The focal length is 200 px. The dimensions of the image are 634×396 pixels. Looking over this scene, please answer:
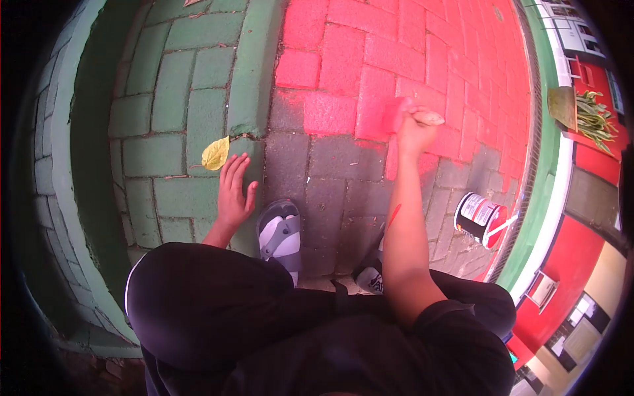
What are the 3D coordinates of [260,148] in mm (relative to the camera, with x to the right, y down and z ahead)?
(-146, -111, 440)

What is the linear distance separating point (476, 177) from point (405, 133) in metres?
0.584

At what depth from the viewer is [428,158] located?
570mm

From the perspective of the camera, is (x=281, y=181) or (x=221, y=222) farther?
(x=281, y=181)

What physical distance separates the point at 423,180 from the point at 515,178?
0.924m

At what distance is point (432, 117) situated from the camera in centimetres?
31.0

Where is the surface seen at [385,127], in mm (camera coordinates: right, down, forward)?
(163, -185, 504)

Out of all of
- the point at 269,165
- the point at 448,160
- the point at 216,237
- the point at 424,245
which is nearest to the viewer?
the point at 424,245

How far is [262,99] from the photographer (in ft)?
1.291

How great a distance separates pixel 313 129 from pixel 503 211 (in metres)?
0.771

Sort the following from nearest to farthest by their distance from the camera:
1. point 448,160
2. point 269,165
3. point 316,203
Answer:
point 269,165, point 316,203, point 448,160

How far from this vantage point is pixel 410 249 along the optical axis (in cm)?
33.1

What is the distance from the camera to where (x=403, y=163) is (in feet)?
1.184

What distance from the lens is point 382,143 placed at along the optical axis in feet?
1.698

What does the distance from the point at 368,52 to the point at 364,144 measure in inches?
10.06

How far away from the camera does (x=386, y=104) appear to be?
487 millimetres

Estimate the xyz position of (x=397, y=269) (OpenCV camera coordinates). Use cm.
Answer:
(12.7, 12.7, 32.3)

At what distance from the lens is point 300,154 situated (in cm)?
47.5

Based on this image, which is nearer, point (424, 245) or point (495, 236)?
point (424, 245)

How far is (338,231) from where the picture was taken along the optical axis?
0.572 m

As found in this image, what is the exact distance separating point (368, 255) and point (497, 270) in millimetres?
1544

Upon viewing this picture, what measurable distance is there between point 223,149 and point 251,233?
0.220m

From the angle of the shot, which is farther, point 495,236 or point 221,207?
point 495,236
